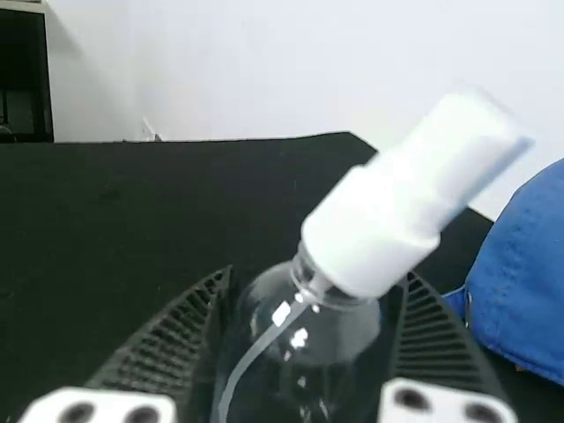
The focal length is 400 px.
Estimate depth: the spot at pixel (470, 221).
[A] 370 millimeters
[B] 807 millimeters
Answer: A
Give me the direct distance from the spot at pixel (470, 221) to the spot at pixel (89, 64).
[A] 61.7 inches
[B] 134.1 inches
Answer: A
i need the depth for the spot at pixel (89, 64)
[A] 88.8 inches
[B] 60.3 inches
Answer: B
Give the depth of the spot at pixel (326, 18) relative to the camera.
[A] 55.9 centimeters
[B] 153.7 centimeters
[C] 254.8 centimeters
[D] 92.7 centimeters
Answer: A
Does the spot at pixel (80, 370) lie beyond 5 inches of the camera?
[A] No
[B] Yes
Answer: B
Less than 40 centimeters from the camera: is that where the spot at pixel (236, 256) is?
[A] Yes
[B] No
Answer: A
